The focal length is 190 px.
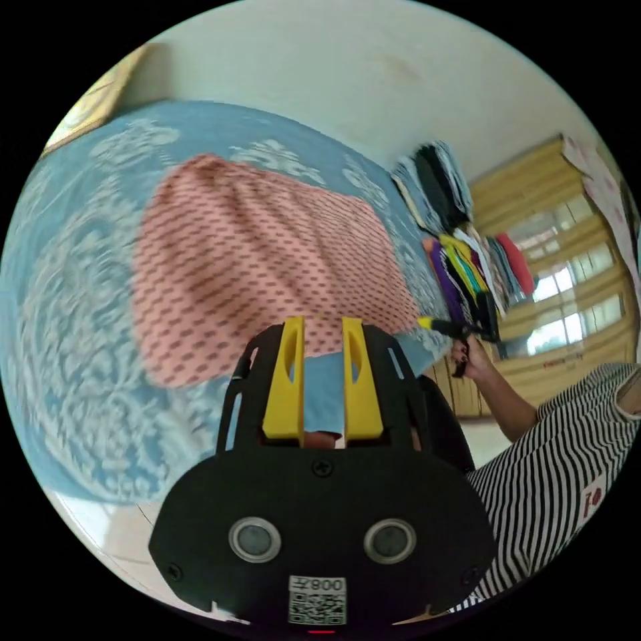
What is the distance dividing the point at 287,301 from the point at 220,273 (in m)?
0.14

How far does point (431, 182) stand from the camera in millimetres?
912

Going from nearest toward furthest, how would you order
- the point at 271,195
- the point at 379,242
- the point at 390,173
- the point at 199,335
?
1. the point at 199,335
2. the point at 271,195
3. the point at 379,242
4. the point at 390,173

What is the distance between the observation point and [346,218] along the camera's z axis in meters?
0.53

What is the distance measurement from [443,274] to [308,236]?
34.13 inches

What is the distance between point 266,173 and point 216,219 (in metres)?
0.24

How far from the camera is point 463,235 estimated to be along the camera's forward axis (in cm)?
79.9

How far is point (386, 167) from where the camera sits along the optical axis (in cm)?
114.2

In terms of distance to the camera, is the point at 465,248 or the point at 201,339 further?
the point at 465,248

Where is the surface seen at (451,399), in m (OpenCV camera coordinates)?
(1.631, 0.918, 1.935)

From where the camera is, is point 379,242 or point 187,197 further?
point 379,242

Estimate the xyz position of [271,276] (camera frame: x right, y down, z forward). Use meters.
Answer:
(-0.099, -0.099, 0.351)

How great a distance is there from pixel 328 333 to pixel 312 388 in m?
0.11

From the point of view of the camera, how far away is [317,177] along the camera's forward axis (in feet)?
1.91

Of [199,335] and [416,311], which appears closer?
[199,335]

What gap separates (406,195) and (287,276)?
4.142ft

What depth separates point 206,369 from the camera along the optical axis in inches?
9.56

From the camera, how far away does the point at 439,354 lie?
2.299 feet

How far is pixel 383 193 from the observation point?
91.1cm

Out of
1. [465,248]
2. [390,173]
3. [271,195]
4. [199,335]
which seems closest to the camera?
[199,335]

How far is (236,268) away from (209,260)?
5.2 centimetres

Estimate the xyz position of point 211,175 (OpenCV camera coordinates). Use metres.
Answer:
(-0.236, -0.321, 0.279)

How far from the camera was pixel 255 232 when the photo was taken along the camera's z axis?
354 millimetres
